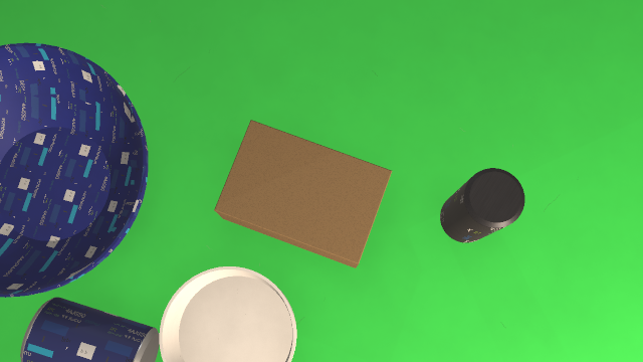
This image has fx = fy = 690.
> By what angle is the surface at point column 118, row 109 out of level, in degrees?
about 57 deg
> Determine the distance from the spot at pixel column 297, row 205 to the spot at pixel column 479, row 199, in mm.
about 175 mm
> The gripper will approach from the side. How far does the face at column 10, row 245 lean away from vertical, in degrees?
about 50 deg
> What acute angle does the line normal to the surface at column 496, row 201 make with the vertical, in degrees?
about 0 deg
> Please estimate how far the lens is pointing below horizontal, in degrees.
about 79 deg
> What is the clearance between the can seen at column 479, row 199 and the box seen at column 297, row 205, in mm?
about 63 mm
